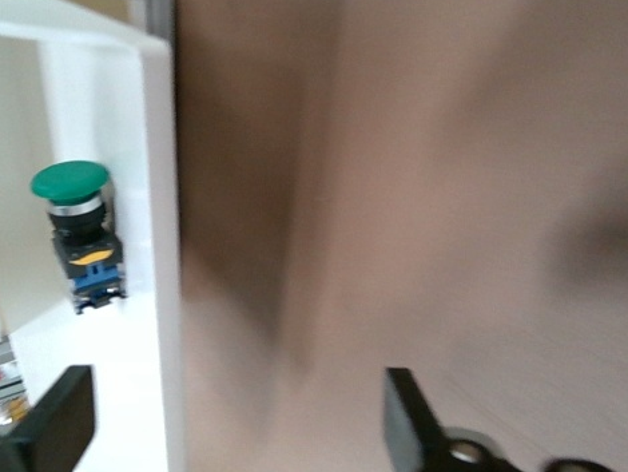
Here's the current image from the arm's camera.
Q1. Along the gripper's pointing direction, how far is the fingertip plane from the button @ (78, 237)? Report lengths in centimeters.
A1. 13.3

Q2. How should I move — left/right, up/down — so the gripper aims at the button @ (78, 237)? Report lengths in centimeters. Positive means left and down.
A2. 10.0, -3.1

